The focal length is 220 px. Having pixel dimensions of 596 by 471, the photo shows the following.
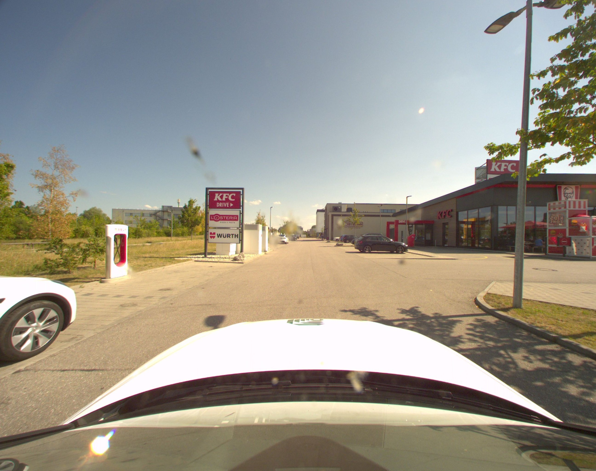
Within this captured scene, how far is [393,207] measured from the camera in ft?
189

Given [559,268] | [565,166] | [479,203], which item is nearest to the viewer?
[565,166]

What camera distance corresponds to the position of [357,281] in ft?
24.0

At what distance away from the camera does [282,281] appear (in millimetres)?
7519

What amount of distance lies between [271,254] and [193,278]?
10.5 meters

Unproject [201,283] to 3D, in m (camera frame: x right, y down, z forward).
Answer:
(-3.22, 1.57, 7.14)

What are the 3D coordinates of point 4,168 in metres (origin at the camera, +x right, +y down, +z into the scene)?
(-11.52, -2.52, 8.62)

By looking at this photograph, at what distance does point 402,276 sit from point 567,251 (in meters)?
15.4

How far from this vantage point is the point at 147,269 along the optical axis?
9426mm

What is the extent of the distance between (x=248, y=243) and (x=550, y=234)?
21.7 m

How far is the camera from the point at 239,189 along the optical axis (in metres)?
13.8

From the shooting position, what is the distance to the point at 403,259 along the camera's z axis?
13.1m

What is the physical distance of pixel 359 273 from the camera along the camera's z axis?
8707 millimetres

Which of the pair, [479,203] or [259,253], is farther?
[479,203]

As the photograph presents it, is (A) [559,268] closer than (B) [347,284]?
No

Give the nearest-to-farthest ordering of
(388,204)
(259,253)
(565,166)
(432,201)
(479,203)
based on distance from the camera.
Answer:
(565,166)
(259,253)
(479,203)
(432,201)
(388,204)

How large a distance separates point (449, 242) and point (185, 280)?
28836 millimetres

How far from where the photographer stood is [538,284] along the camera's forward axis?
7.08 m

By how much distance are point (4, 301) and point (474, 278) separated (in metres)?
10.8

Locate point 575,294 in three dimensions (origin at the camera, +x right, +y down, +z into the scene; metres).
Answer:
(7.08, 1.55, 5.77)

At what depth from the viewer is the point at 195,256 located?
14.4 meters

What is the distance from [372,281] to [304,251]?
13071mm
